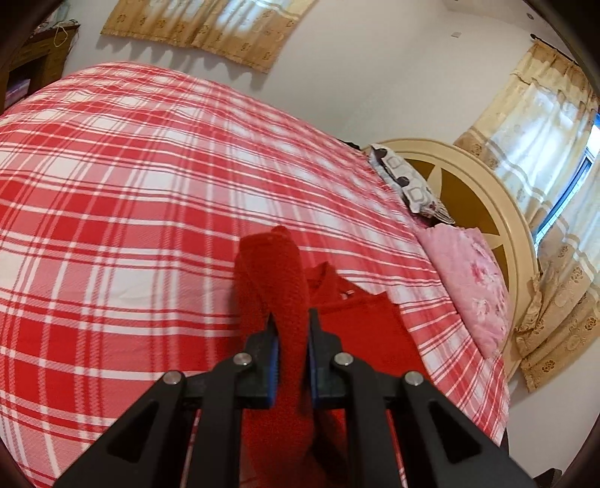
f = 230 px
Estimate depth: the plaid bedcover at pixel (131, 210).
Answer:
0.22 m
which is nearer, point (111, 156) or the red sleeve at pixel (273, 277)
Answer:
the red sleeve at pixel (273, 277)
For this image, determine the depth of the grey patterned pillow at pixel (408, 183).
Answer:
1.03 m
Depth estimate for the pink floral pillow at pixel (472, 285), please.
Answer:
0.64 m
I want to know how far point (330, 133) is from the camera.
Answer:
2.05 m
